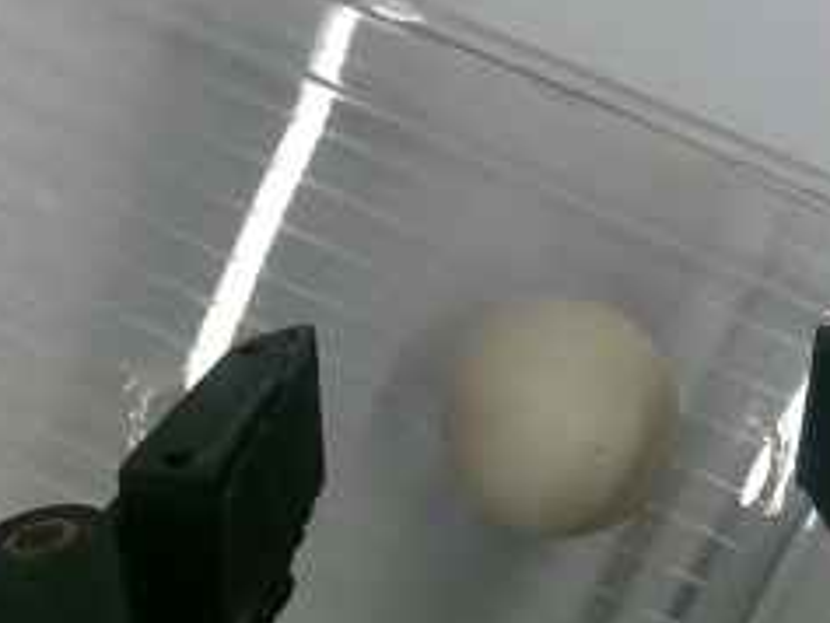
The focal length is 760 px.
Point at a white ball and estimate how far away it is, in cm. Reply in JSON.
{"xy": [562, 393], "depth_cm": 14.3}
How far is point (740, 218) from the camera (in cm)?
15.4
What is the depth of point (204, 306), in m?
0.165
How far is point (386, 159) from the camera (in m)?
0.158
